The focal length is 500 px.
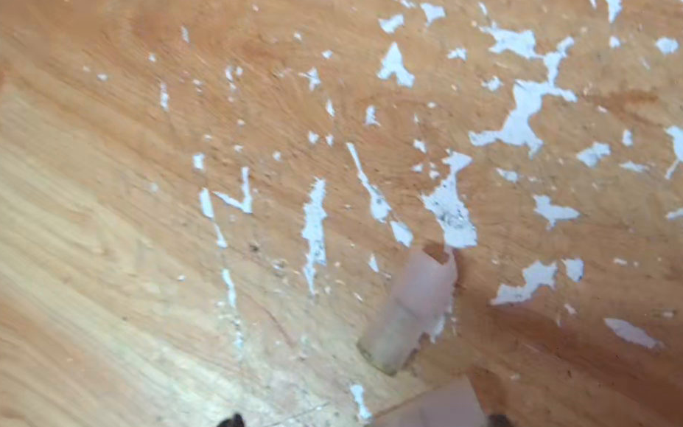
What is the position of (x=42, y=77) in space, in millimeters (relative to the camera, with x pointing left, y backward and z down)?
(131, -219, -57)

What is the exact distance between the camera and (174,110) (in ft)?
0.660

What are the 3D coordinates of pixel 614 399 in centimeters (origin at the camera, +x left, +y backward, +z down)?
(-8.2, -15.1, 5.1)

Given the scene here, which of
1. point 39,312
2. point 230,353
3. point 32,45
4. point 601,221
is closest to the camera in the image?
point 601,221

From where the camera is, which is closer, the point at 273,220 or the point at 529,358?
the point at 529,358

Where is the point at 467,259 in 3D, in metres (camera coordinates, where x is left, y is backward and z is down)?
(-0.042, -0.166, 0.014)

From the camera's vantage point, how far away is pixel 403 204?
0.570 ft

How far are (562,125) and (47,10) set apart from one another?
0.226m

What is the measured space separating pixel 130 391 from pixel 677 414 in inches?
7.00

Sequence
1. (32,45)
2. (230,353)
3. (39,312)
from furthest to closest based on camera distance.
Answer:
(32,45), (39,312), (230,353)

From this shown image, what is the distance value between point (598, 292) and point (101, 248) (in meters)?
0.180

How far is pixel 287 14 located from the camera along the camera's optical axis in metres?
0.195

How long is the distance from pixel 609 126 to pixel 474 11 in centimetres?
6.2

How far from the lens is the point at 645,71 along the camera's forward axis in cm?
16.0

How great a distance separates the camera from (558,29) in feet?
0.554

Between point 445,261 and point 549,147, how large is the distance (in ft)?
0.167

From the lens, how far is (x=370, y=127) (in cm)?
18.0

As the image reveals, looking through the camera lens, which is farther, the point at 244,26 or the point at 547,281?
the point at 244,26

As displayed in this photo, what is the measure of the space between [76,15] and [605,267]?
0.235 metres

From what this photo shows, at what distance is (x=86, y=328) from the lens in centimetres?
19.6

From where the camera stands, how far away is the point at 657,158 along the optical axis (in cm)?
15.6

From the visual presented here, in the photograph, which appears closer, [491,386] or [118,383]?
[491,386]

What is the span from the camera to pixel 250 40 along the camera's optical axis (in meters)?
0.198
